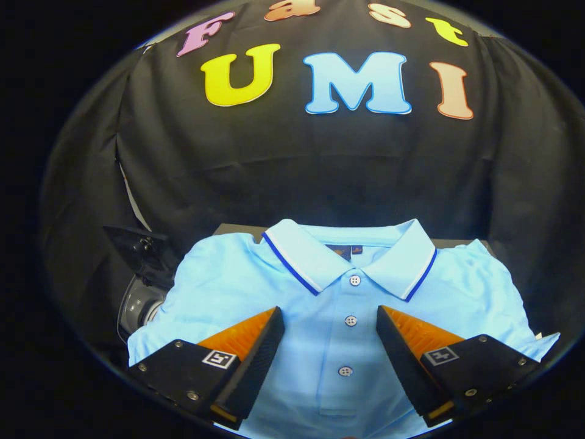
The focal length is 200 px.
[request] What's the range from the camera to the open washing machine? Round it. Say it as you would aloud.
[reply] Not in frame.
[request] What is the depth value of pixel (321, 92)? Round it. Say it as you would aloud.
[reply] Fifty-three centimetres.
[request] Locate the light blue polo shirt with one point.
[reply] (223, 286)
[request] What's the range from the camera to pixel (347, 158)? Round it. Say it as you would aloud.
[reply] Sixty-four centimetres.
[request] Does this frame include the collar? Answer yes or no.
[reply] Yes.
